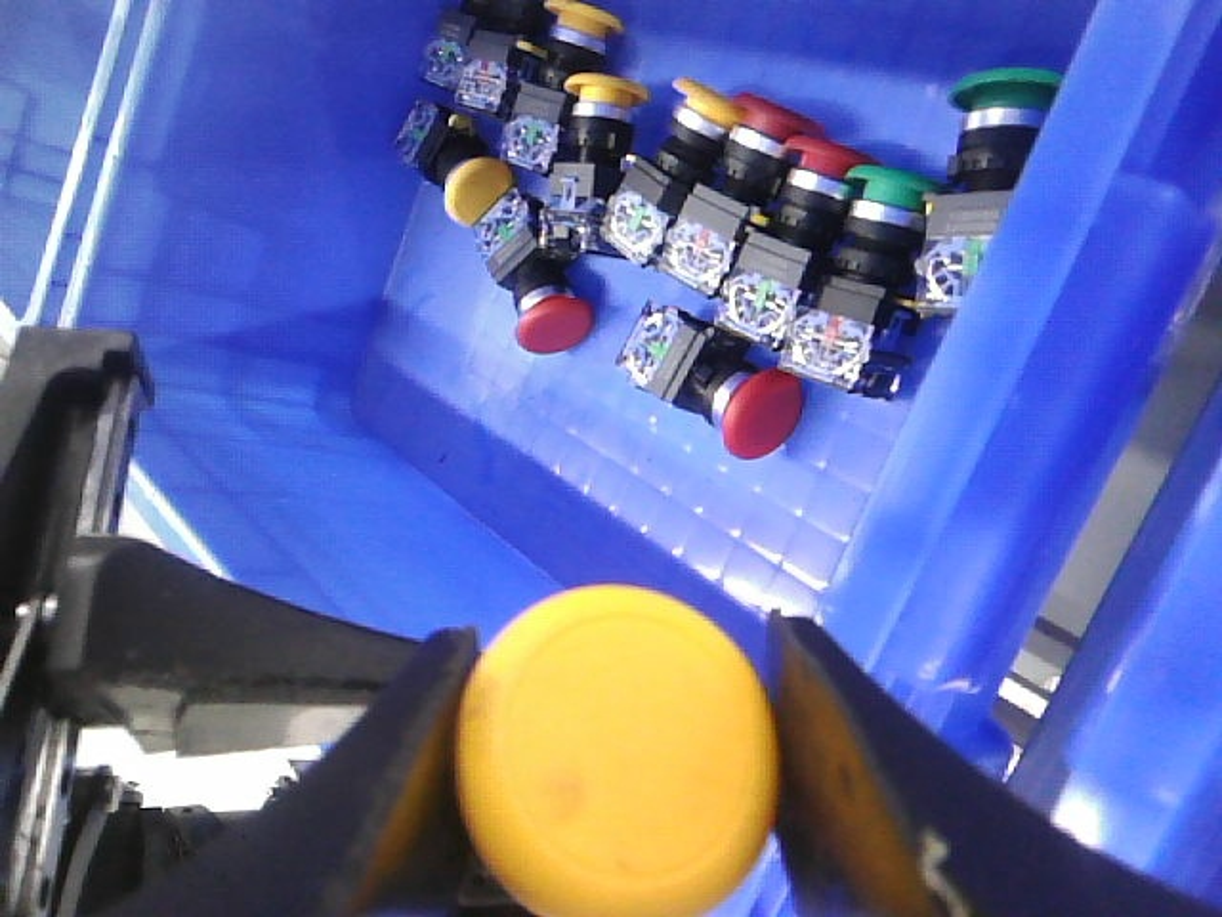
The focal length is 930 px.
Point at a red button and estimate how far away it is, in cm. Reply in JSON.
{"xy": [760, 415], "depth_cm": 36.0}
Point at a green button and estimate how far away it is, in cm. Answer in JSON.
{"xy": [902, 190], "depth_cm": 31.9}
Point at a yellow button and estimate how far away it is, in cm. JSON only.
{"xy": [617, 736], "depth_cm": 10.1}
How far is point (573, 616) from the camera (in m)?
0.108
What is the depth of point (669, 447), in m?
0.409
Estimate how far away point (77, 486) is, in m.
0.148
